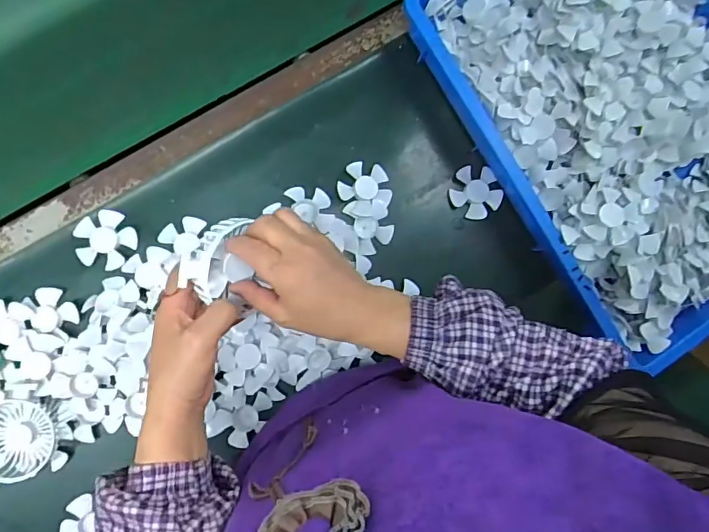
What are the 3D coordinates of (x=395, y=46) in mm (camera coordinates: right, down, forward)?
(57, -308, 692)

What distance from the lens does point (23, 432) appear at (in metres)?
0.598

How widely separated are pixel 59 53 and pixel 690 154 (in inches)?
34.79

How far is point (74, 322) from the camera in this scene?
617 millimetres

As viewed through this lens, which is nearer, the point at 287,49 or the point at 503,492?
the point at 503,492

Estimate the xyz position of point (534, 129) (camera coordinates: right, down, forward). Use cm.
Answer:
(24.1, -18.3, 66.2)

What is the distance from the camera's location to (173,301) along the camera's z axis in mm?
417

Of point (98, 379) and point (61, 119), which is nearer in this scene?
point (98, 379)

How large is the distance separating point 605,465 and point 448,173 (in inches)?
19.65

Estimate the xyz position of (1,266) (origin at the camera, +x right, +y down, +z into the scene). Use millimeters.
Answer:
(-438, 0, 614)

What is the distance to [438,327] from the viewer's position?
413 millimetres

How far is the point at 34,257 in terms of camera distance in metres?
0.621

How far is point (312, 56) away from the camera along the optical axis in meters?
0.684

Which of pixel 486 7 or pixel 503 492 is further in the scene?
pixel 486 7

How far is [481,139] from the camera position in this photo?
670 mm

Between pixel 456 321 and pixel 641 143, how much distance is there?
0.436m

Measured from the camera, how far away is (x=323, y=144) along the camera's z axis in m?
0.677

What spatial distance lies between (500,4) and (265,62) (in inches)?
12.98

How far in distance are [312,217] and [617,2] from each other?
493 mm

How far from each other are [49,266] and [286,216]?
38.3 cm

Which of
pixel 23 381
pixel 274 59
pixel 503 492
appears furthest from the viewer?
pixel 274 59

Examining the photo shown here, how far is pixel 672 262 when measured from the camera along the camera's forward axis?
0.656 meters

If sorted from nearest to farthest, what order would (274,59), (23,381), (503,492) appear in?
1. (503,492)
2. (23,381)
3. (274,59)
